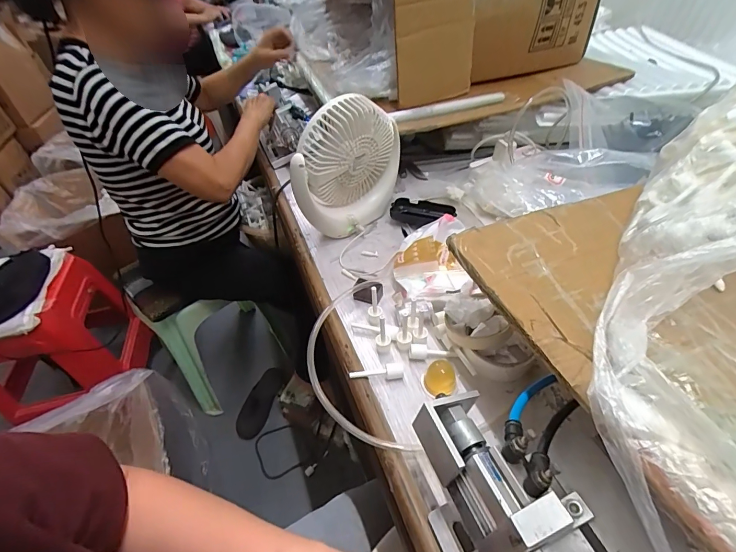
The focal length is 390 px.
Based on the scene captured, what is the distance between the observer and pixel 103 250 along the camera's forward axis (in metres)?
1.14

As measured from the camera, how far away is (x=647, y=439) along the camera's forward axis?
0.768ft

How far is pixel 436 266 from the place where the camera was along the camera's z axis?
1.853ft

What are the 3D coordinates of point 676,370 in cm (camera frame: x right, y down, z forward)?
(23.1, 7.1, 29.0)

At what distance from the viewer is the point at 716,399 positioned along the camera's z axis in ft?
0.90

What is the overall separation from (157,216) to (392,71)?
0.57 metres

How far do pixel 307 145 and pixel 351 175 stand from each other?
8.7cm

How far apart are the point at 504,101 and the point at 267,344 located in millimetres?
1155

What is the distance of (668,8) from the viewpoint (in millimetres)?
1079

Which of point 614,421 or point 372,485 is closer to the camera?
point 614,421

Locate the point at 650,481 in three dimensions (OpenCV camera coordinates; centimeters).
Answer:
(16.4, 11.9, 22.5)

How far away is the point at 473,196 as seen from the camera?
68.7cm

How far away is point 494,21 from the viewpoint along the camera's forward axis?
721mm

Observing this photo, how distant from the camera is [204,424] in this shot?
3.898 feet

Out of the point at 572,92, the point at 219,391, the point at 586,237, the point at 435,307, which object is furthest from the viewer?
the point at 219,391

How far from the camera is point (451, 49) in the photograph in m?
0.72

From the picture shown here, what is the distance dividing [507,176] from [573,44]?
42.3 cm

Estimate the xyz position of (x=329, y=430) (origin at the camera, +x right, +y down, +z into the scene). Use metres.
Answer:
(-0.112, 0.450, 1.128)

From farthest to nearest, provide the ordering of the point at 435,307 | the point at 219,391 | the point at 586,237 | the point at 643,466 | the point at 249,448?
1. the point at 219,391
2. the point at 249,448
3. the point at 435,307
4. the point at 586,237
5. the point at 643,466

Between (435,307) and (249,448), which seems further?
(249,448)

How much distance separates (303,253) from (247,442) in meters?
0.77

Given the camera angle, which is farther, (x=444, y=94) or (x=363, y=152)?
(x=444, y=94)

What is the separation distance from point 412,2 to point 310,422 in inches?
41.08
